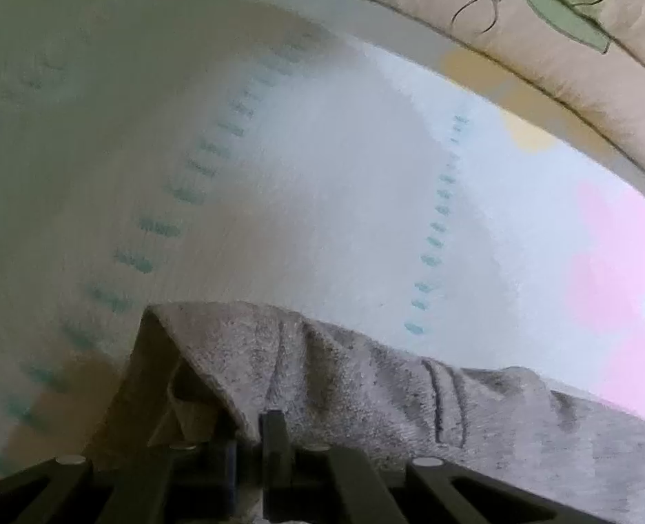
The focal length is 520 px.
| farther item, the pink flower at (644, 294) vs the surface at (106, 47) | The pink flower at (644, 294) |
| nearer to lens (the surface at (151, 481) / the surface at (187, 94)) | The surface at (151, 481) |
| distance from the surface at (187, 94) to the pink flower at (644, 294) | 41.9 cm |
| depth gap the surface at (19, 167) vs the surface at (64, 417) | 6.2 cm |
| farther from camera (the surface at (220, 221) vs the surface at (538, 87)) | The surface at (538, 87) |
